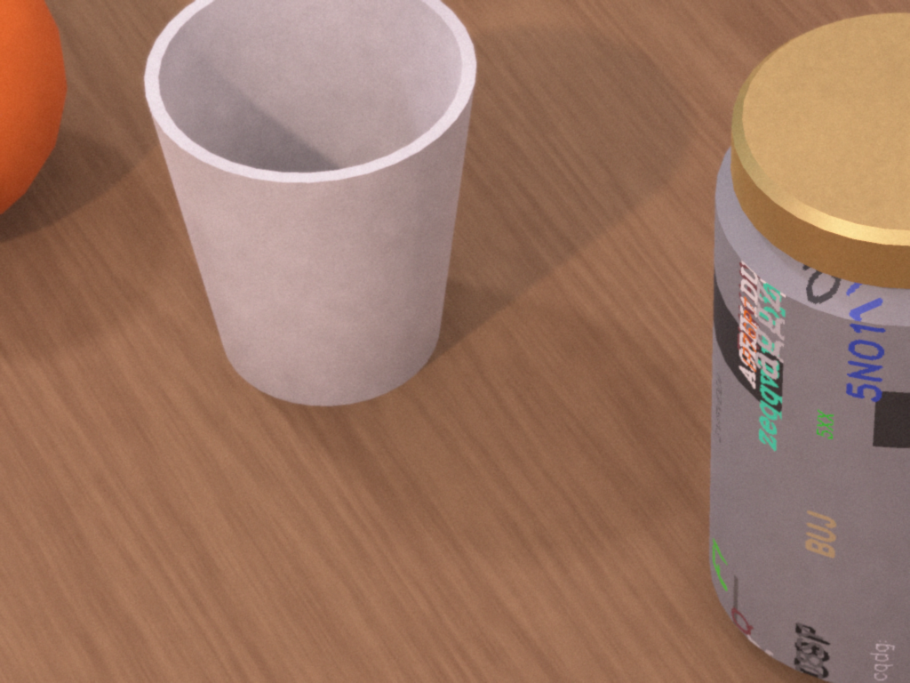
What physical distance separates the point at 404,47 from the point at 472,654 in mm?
139

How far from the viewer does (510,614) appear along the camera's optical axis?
0.83 meters

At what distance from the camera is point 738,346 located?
0.76 metres

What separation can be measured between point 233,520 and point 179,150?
0.09 metres

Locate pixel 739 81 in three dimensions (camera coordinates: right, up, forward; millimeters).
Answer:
(70, 63, 948)

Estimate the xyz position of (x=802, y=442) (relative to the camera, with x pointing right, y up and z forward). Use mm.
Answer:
(68, -20, 759)

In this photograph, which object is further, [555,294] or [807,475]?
[555,294]

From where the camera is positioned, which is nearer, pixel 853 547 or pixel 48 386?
pixel 853 547

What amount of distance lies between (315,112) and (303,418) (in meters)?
0.07

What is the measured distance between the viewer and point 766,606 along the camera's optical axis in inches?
31.51

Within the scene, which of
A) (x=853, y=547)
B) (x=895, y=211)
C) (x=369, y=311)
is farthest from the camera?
(x=369, y=311)

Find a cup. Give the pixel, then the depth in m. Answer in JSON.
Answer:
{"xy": [320, 242], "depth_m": 0.828}

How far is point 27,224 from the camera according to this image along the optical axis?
921mm

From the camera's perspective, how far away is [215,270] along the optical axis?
852 millimetres

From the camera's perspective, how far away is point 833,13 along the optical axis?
965 mm

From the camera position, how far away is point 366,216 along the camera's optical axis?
0.82 metres

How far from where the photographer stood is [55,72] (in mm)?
894

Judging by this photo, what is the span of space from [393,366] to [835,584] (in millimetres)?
133
